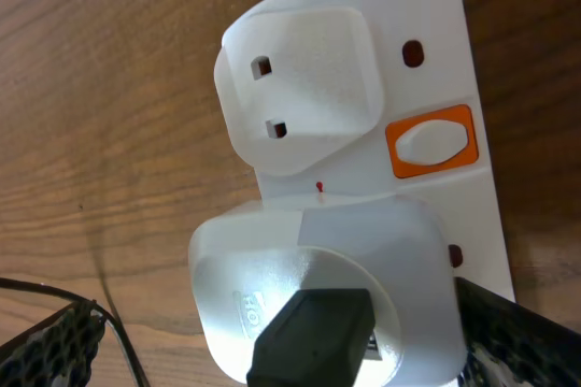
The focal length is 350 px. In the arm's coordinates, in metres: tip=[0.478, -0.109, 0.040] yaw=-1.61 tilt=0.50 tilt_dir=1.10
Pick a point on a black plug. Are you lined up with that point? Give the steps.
Black plug: pixel (309, 349)
Spot straight below the gripper: (254, 320)
Gap right in the picture ≈ 0.025 m
Gap up in the picture ≈ 0.020 m, after correcting for the viewing angle (in raw pixels, the point is below the landing spot)
Picture right, in the arm's axes = (cos(yaw), sin(yaw)) = (cos(-1.61), sin(-1.61)) = (-0.039, -0.999)
Picture up, in the arm's axes = (-sin(yaw), cos(yaw)) = (0.999, -0.039)
Move = gap right · picture right + gap up · picture up = 0.025 · (-0.039, -0.999) + 0.020 · (0.999, -0.039) = (0.019, -0.026) m
New position = tip + move = (0.478, -0.109) + (0.019, -0.026) = (0.497, -0.135) m
Length of the move = √(0.019² + (-0.026)²) = 0.032 m
Lined up (within 0.02 m)? 0.032 ≥ 0.02, so no
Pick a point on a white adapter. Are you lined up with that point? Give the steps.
White adapter: pixel (348, 90)
Spot straight below the gripper: (254, 320)
Gap right in the picture ≈ 0.018 m
Gap up in the picture ≈ 0.061 m
Picture right, in the arm's axes = (cos(yaw), sin(yaw)) = (cos(-1.61), sin(-1.61)) = (-0.039, -0.999)
Picture up, in the arm's axes = (-sin(yaw), cos(yaw)) = (0.999, -0.039)
Move = gap right · picture right + gap up · picture up = 0.018 · (-0.039, -0.999) + 0.061 · (0.999, -0.039) = (0.060, -0.020) m
New position = tip + move = (0.478, -0.109) + (0.060, -0.020) = (0.538, -0.129) m
Length of the move = √(0.060² + (-0.020)²) = 0.063 m
Lined up (within 0.02 m)? 0.063 ≥ 0.02, so no
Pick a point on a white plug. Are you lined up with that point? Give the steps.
White plug: pixel (299, 85)
Spot straight below the gripper: (254, 320)
Gap right in the picture ≈ 0.004 m
Gap up in the picture ≈ 0.063 m
Picture right, in the arm's axes = (cos(yaw), sin(yaw)) = (cos(-1.61), sin(-1.61)) = (-0.039, -0.999)
Picture up, in the arm's axes = (-sin(yaw), cos(yaw)) = (0.999, -0.039)
Move = gap right · picture right + gap up · picture up = 0.004 · (-0.039, -0.999) + 0.063 · (0.999, -0.039) = (0.063, -0.006) m
New position = tip + move = (0.478, -0.109) + (0.063, -0.006) = (0.541, -0.115) m
Length of the move = √(0.063² + (-0.006)²) = 0.063 m
Lined up (within 0.02 m)? 0.063 ≥ 0.02, so no
